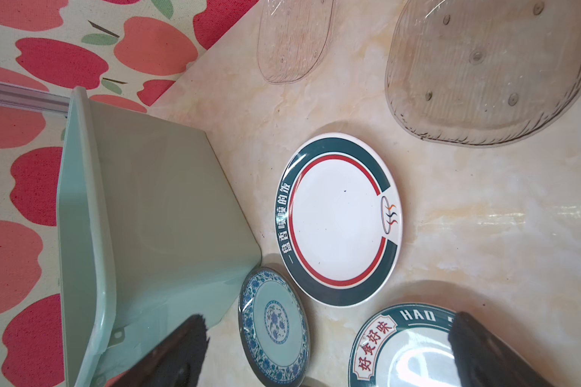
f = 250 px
Hey, is the hand aimed at the plate at (337, 196) to within about 5.1 centimeters? True or false?
Answer: false
For alignment with the mint-green plastic bin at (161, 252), would you move the gripper left or right?
Answer: left
From where this photo was taken, how far away is the mint-green plastic bin?
Answer: 28.5 centimeters
how much further forward from fingertips to the plate at (337, 196)
Answer: 20.2 centimeters
